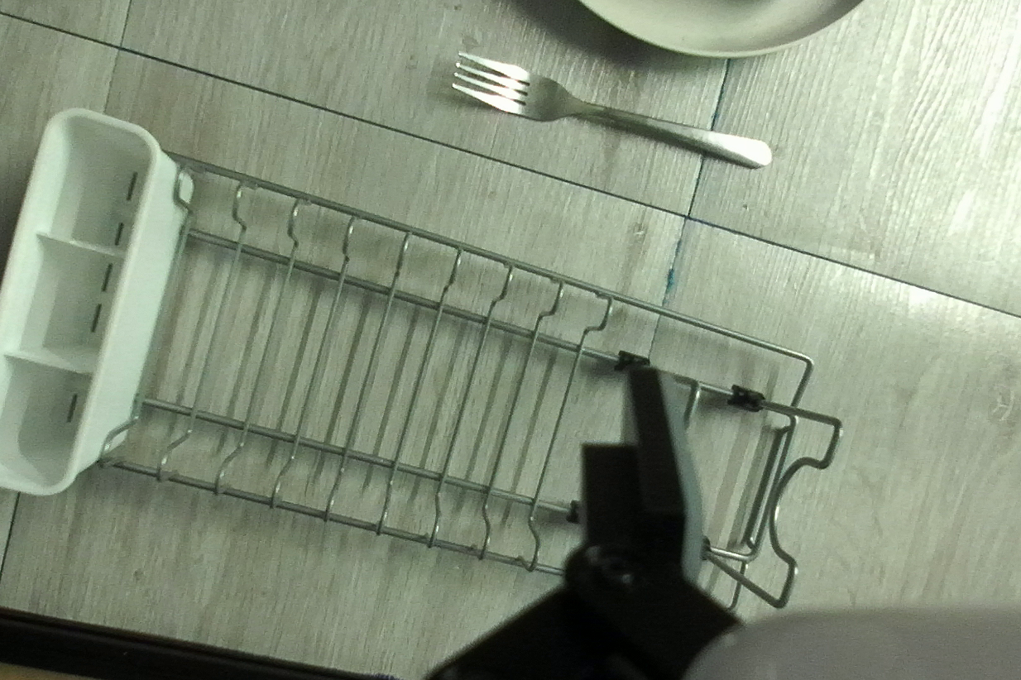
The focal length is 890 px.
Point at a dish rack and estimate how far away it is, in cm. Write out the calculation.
Pixel: (268, 349)
Edge pixels: (2, 287), (782, 495)
Span in the image = √((782 - 2)² + (495 - 287)²) = 807 px
True span ≈ 40.5 cm
Depth = focal length · true span / span in the image = 890 · 40.5 / 807 = 44.7 cm
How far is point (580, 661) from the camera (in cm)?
10.0
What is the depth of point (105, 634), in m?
0.472
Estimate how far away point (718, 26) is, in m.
0.491
